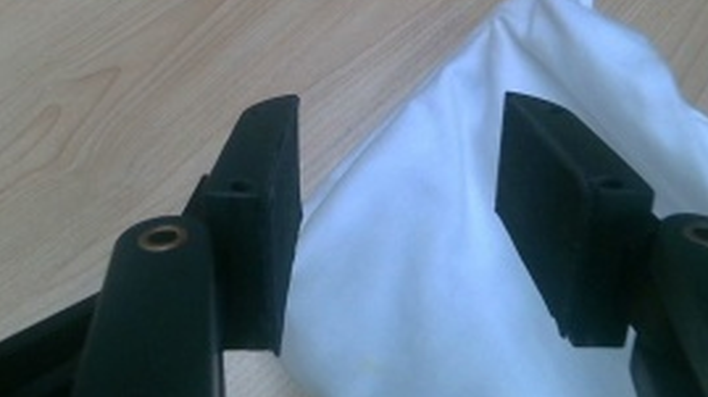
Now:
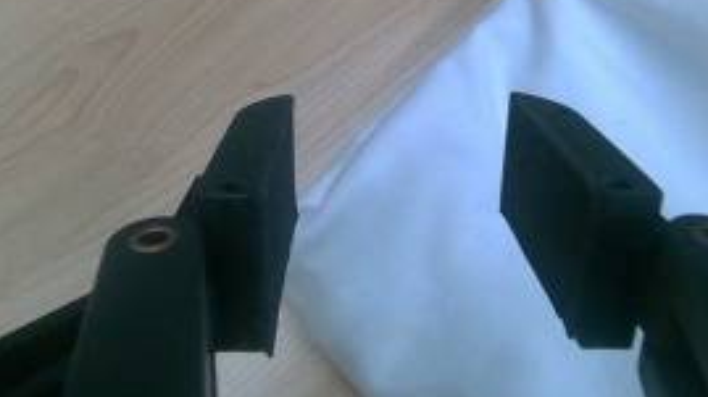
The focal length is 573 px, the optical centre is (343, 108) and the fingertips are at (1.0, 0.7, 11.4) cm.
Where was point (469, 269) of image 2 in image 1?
[438, 308]
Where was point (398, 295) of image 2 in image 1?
[372, 332]
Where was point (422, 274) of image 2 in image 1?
[395, 311]
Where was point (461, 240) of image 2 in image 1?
[433, 279]
